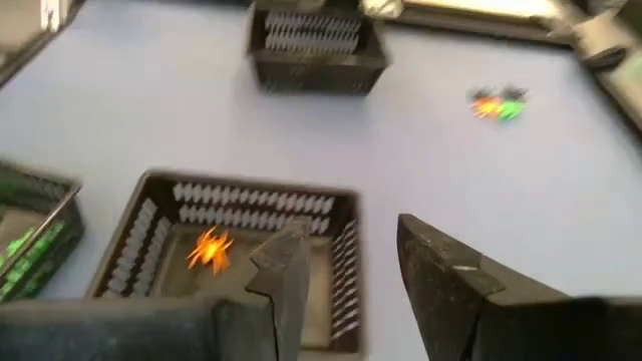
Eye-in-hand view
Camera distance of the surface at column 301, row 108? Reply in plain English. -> Approximately 14.3 inches.
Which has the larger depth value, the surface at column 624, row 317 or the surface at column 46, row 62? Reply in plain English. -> It's the surface at column 46, row 62.
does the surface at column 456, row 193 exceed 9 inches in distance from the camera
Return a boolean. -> true
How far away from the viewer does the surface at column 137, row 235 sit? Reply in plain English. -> Roughly 8.3 inches from the viewpoint.
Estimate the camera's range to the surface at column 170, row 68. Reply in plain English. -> The depth is 15.0 inches.
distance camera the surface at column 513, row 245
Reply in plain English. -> About 11.3 inches from the camera.
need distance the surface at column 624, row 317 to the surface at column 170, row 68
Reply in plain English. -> Just about 16.9 inches.
